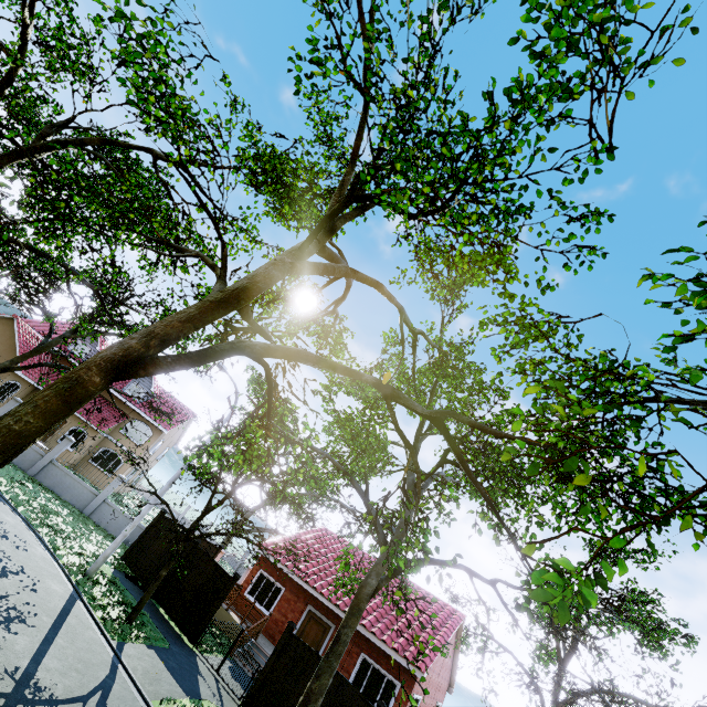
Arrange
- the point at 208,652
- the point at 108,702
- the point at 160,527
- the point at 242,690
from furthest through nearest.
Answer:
1. the point at 160,527
2. the point at 208,652
3. the point at 242,690
4. the point at 108,702

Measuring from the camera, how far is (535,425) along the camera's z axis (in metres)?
6.14

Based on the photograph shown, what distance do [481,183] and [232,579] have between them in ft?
53.4

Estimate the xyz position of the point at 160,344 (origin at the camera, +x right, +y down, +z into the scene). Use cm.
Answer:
(-282, -14, 516)

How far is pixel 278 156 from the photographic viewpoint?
31.7 feet

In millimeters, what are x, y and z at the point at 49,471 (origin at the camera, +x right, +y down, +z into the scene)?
(-17151, 6630, 19922)

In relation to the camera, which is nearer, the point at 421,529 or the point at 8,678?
the point at 421,529

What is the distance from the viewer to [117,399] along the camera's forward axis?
31234 millimetres

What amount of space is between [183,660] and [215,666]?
5.97 feet

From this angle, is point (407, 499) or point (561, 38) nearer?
point (561, 38)

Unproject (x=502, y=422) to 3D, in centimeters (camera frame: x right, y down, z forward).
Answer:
(335, 156, 796)

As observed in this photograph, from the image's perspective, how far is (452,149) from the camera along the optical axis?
535 centimetres

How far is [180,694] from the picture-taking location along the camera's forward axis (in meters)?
9.95

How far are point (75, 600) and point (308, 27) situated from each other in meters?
16.1

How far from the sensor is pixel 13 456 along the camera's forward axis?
4.29 metres

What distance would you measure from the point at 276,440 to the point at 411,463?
7.57 m

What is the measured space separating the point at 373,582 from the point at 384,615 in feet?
29.5

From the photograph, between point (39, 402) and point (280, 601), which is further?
point (280, 601)

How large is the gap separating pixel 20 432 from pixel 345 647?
9.82m

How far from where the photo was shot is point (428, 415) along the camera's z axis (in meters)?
5.86

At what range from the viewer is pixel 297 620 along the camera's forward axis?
57.8ft

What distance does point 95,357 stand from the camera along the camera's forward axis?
476 cm

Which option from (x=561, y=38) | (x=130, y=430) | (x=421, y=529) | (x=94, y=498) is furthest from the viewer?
(x=130, y=430)
